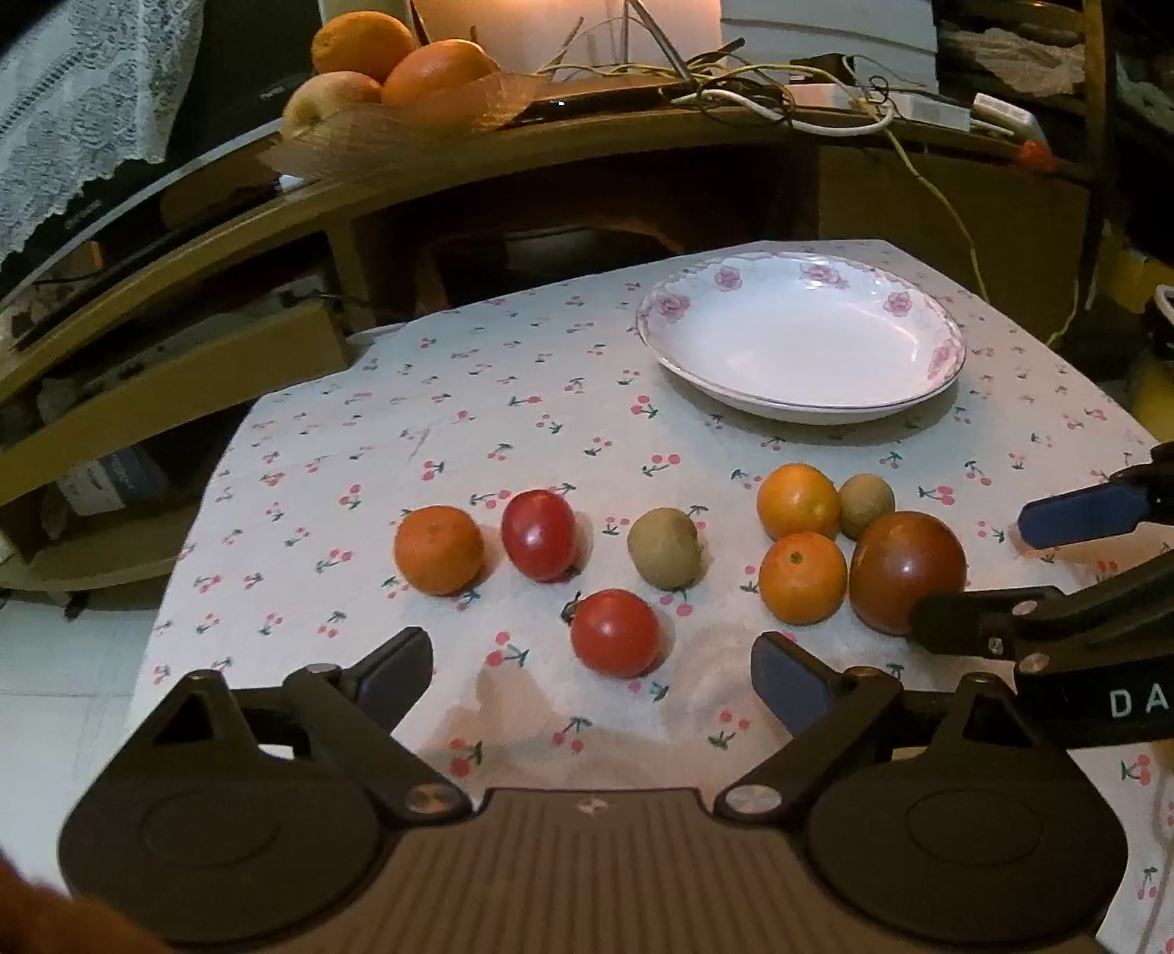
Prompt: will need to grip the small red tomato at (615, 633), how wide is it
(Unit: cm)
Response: 2.9 cm

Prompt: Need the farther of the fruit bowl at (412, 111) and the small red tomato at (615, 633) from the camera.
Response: the fruit bowl

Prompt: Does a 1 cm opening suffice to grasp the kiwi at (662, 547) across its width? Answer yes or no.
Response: no

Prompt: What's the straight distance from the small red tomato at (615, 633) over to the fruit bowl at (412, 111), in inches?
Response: 13.3 in

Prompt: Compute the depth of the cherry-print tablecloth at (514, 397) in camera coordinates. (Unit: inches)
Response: 11.9 in

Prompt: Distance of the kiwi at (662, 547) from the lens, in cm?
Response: 18.7 cm

